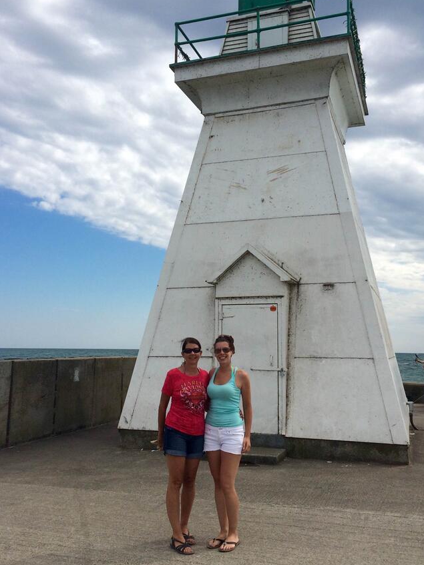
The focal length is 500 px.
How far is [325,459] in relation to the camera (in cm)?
745

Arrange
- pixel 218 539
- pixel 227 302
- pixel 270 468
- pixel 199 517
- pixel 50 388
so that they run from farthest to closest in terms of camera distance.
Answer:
pixel 50 388
pixel 227 302
pixel 270 468
pixel 199 517
pixel 218 539

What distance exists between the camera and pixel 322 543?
441 cm

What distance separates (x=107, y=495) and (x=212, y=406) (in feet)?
7.48

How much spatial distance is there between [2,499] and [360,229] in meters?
7.05

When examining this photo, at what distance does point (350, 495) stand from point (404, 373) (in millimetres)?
54895

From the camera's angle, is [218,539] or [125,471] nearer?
[218,539]

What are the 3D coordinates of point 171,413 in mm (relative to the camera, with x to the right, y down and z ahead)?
(-359, 1156, 4481)

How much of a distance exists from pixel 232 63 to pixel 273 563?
26.4 feet

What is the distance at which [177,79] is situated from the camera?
9511 mm

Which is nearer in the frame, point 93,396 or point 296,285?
point 296,285

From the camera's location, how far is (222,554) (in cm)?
417

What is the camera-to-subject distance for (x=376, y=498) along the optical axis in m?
5.67

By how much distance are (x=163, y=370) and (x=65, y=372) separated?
9.80ft

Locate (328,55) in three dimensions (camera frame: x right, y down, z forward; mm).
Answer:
(1993, -3905, 8433)

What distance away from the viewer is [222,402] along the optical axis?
440 centimetres

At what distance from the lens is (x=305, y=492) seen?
5.92 m

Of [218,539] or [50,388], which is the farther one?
[50,388]

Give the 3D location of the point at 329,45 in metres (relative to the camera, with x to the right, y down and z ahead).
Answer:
(2.02, -4.08, 8.45)

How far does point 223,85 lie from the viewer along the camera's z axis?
9492 mm

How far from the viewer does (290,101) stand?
9097 mm

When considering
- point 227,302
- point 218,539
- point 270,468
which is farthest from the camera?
point 227,302

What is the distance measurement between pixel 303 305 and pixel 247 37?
573 centimetres
